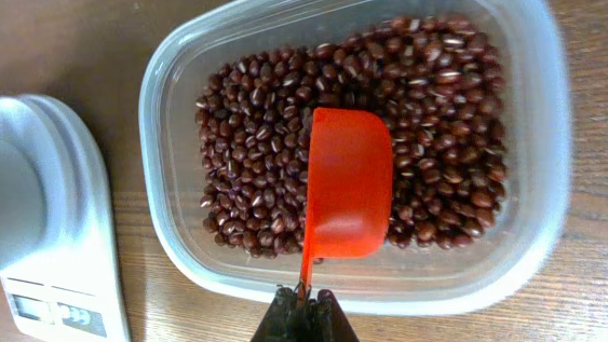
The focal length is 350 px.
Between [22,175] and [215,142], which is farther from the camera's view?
[22,175]

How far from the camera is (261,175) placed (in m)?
0.162

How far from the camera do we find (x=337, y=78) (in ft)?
0.477

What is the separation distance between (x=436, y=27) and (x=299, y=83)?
5.8 centimetres

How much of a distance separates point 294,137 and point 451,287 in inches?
3.32

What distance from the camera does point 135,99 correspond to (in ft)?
0.891

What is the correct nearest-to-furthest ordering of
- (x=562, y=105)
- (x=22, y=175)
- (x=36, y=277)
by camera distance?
(x=562, y=105) → (x=22, y=175) → (x=36, y=277)

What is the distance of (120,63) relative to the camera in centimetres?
27.7

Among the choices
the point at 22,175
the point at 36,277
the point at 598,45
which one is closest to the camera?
the point at 598,45

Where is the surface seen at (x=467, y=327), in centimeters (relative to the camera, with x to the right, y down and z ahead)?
(8.4, 8.0, 17.5)

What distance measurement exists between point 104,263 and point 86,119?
12.3cm

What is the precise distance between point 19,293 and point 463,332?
1.275 feet

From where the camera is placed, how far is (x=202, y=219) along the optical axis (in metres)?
0.171

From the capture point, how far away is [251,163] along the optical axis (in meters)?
0.163

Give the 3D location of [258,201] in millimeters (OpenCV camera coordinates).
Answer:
(-21, 14, 162)

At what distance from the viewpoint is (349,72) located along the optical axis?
143 millimetres

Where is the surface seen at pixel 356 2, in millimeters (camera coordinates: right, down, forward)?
(19, -59, 124)

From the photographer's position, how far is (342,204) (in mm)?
108

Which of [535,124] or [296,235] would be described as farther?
[296,235]

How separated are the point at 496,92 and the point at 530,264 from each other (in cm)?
6.0

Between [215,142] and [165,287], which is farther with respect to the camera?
[165,287]

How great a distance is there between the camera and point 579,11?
14.6 centimetres

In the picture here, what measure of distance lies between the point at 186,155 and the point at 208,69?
43 mm
